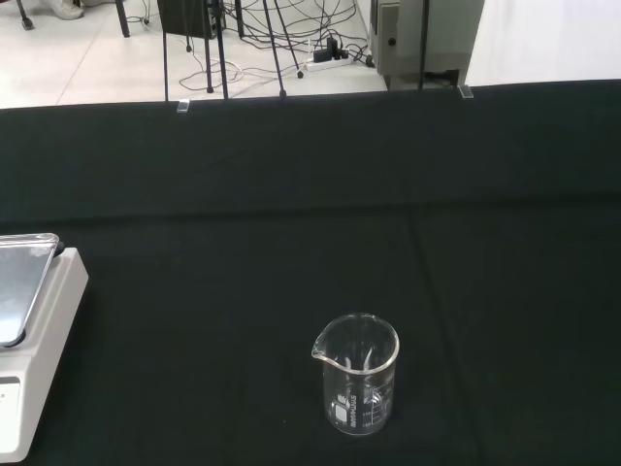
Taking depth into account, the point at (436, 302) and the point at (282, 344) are 180 millimeters apart.
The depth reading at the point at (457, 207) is 799 millimeters.
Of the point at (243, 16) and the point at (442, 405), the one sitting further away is the point at (243, 16).
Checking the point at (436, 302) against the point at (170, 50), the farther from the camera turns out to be the point at (170, 50).
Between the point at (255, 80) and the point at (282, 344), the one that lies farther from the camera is the point at (255, 80).
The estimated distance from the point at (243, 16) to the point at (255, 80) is 706 millimeters.
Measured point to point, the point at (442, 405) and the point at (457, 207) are 314 millimeters apart.
